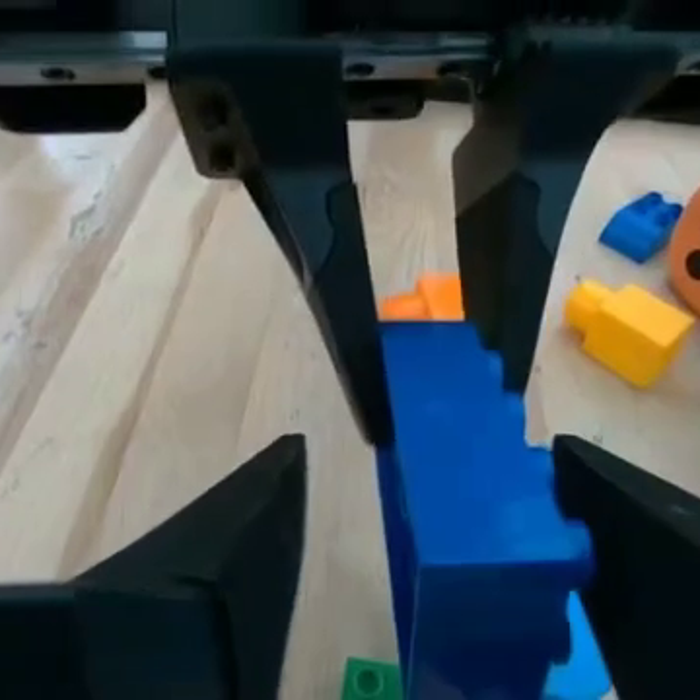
[request] Side of the green block at pixel (370, 669) with respect to the end effector: left or right?
[reply] Left.
[request] Robot self-check: advance 1.1 inches in gripper direction; still short of the green block at pixel (370, 669)? (yes/no)
[reply] Yes.
[request] Quick one: lateral offset from the jaws to the blue block at pixel (642, 224)? Round it. Spell it out.
[reply] Six inches right.
